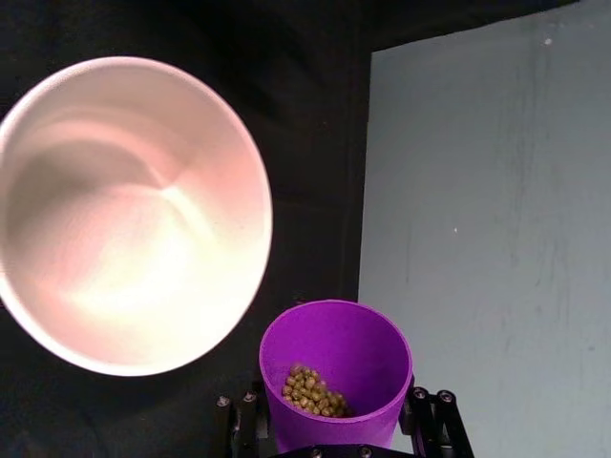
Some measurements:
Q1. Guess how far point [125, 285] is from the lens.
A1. ~8.4 inches

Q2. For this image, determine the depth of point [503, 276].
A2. ~25.1 inches

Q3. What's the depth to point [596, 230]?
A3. ~22.5 inches

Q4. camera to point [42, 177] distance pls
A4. ~7.0 inches

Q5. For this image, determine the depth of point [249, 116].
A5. ~12.3 inches

